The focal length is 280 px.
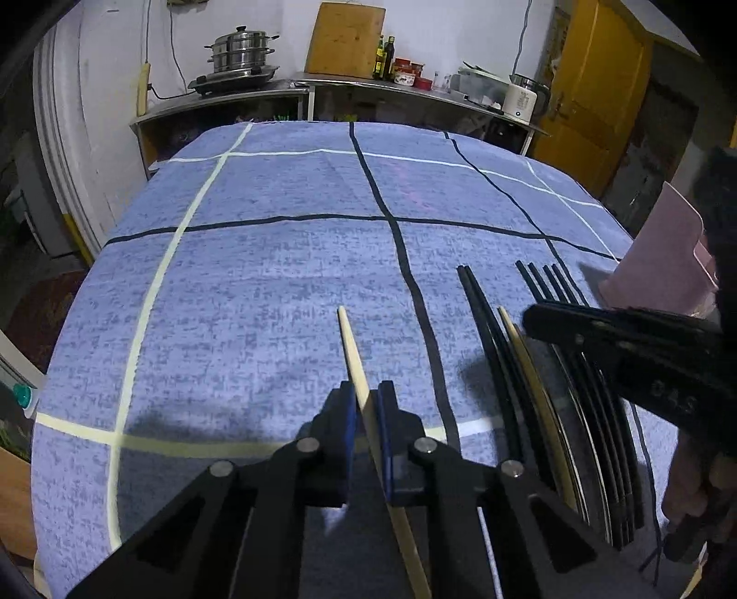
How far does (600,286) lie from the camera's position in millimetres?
213

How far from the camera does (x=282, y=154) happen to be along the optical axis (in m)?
0.275

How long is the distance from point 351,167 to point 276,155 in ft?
0.293

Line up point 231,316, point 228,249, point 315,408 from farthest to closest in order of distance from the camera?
point 228,249 → point 231,316 → point 315,408

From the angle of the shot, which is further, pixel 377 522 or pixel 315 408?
pixel 315 408

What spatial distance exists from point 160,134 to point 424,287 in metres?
1.344

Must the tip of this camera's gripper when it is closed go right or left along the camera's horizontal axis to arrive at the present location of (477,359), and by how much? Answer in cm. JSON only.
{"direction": "right", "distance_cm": 6.3}

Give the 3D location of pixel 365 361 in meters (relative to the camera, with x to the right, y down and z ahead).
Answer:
(0.000, 0.022, 0.137)

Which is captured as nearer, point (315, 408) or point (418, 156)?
point (315, 408)

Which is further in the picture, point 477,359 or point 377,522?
point 477,359

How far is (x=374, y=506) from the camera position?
0.096m

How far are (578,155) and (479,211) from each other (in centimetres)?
166.9

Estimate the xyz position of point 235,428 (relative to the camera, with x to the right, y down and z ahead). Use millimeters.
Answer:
(-55, 48, 106)

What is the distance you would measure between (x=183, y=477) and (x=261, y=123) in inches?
18.28

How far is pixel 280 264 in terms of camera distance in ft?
0.546

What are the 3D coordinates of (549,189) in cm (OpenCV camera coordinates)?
(30.8, -21.0, 36.2)

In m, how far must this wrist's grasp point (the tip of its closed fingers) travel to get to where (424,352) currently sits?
0.038

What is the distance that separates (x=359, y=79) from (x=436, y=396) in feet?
4.329

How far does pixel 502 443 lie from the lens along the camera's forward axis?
118 mm

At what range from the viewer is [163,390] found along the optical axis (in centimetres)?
10.8

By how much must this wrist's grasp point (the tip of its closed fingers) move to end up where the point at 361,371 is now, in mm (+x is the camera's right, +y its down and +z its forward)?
(-1, -9, 1)

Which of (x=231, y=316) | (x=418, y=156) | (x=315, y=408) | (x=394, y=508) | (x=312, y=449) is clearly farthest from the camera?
(x=418, y=156)

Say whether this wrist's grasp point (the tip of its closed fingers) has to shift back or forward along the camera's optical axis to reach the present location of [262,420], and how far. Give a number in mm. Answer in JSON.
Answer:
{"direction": "back", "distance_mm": 20}

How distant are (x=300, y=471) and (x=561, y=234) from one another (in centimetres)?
33.3

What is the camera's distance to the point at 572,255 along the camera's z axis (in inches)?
9.14

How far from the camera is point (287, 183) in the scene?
23.0 cm

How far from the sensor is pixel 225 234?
0.583 feet
